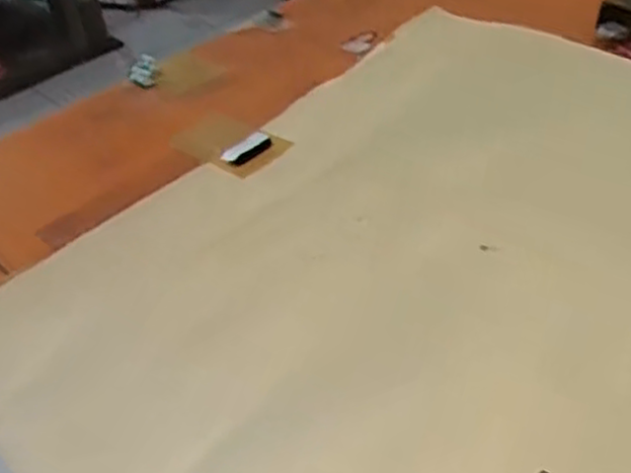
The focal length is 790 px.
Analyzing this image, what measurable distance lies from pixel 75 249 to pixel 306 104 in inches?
7.92

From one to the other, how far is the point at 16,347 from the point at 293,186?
191 millimetres

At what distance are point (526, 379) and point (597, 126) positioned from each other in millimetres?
216

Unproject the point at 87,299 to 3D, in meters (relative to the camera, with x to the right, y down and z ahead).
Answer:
(-0.126, 0.035, 0.435)

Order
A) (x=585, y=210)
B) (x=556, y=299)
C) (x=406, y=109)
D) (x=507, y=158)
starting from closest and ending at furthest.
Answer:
(x=556, y=299) < (x=585, y=210) < (x=507, y=158) < (x=406, y=109)

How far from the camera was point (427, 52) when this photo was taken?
0.612 metres

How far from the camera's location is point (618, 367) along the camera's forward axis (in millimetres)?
369

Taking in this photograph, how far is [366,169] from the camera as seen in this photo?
50.7 centimetres

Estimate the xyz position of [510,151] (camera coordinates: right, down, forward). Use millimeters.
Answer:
(123, -54, 502)

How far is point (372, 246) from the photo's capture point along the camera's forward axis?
0.454 metres

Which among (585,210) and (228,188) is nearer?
(585,210)

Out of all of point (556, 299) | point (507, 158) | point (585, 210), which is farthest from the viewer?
point (507, 158)

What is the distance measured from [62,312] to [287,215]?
0.143 metres

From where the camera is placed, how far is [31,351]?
41.8cm

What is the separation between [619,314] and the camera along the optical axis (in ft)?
1.288

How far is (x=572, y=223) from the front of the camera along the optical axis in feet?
1.461

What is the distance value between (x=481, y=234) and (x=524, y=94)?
0.149 meters

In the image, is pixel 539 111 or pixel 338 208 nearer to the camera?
pixel 338 208

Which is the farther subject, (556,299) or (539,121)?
(539,121)

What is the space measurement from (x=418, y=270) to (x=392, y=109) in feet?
0.518

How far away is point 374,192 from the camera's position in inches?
19.28

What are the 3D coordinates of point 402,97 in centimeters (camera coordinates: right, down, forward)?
(6.2, -9.8, 56.3)

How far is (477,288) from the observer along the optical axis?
418mm
